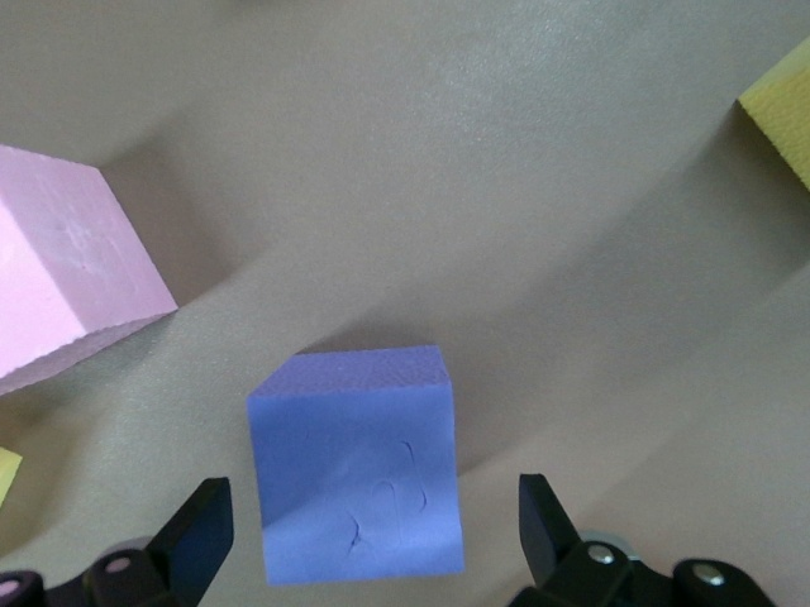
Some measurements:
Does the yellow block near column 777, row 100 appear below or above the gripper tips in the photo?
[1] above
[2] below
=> [1]
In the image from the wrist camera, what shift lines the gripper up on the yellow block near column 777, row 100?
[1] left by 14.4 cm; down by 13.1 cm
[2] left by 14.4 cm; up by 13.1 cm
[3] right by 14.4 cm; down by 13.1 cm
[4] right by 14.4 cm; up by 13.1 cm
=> [4]
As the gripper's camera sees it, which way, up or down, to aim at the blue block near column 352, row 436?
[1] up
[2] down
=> [1]
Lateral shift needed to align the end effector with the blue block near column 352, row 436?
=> left by 0.5 cm
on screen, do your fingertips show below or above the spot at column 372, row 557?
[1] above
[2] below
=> [1]
